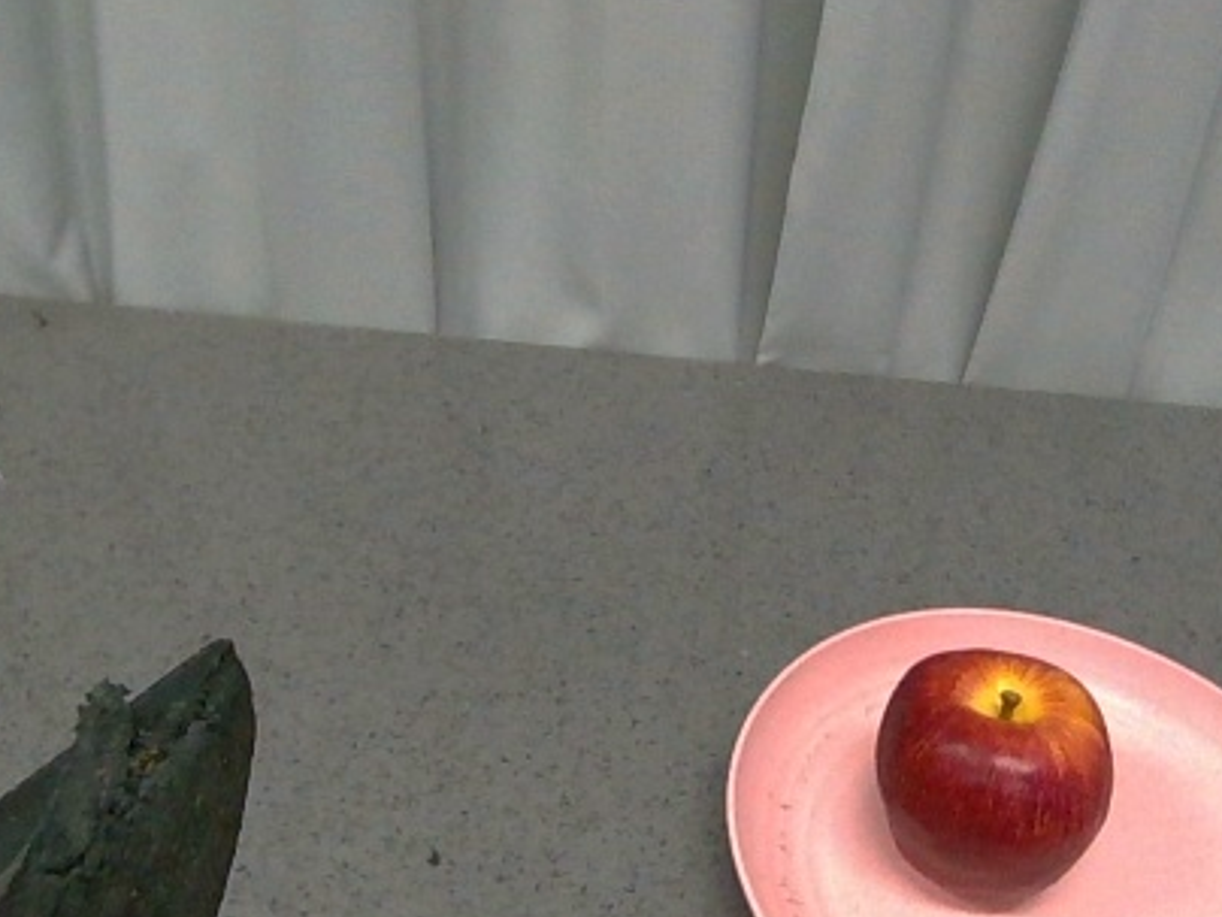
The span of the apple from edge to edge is 2.9 inches.
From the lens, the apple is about 15.1 inches away.
